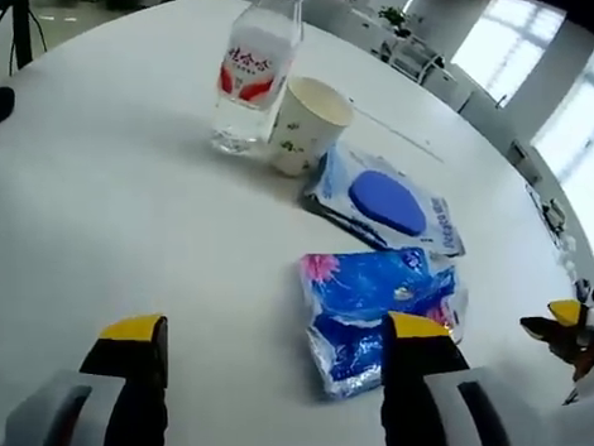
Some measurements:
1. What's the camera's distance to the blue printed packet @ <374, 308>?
That's 173 mm.
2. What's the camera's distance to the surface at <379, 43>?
That's 2522 mm.
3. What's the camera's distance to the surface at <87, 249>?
That's 142 mm.
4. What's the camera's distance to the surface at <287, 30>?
That's 156 mm.
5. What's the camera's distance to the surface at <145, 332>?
That's 84 mm.
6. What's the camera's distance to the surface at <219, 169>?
That's 231 mm.
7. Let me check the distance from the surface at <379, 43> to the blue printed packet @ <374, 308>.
The distance is about 3318 mm.
